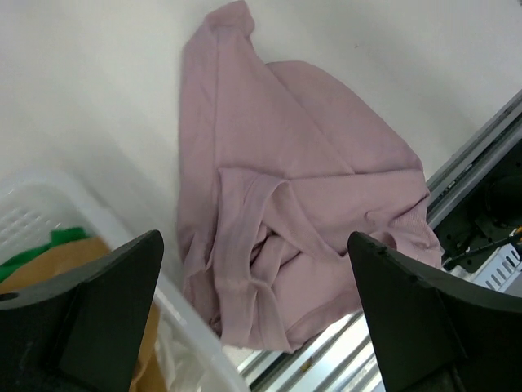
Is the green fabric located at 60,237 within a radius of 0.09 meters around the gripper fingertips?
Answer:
no
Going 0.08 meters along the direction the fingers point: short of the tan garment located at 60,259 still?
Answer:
no
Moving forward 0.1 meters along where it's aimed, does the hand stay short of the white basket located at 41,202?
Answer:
no
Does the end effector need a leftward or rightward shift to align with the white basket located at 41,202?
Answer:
left
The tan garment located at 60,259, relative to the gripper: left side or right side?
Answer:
left
